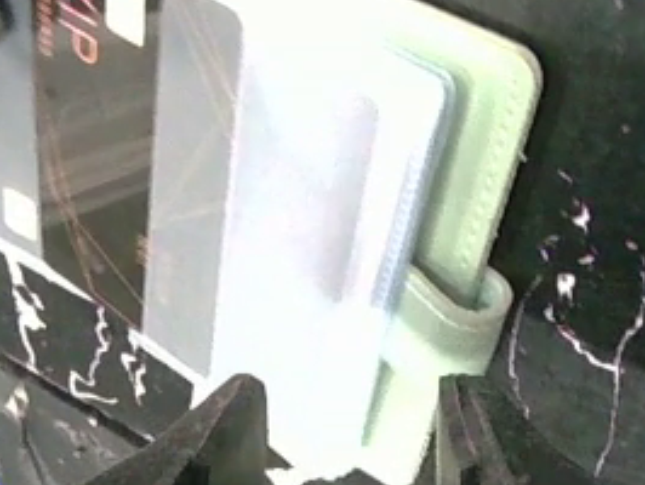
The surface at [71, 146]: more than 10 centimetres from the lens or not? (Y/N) Y
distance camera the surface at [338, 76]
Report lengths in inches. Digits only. 6.0
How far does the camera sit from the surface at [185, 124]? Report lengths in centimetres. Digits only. 17.8
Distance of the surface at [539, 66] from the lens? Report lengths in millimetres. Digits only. 142
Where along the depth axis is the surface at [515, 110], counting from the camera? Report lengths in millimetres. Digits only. 143
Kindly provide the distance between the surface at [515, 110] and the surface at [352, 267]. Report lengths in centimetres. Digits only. 4.1
